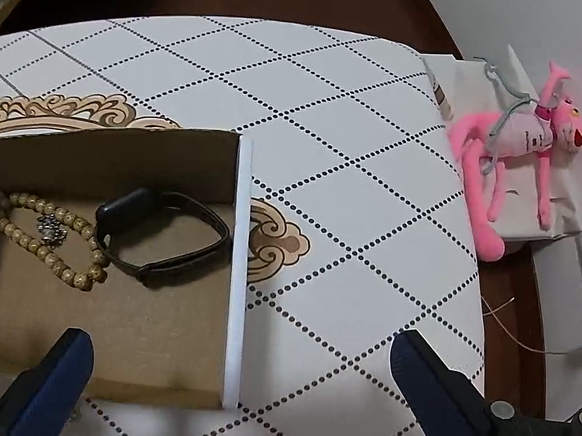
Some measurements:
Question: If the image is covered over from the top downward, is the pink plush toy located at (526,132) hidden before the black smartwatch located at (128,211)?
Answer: Yes.

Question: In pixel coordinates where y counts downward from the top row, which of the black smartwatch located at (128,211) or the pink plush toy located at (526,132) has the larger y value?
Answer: The black smartwatch.

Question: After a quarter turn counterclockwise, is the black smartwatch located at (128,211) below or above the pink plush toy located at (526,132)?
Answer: Below.

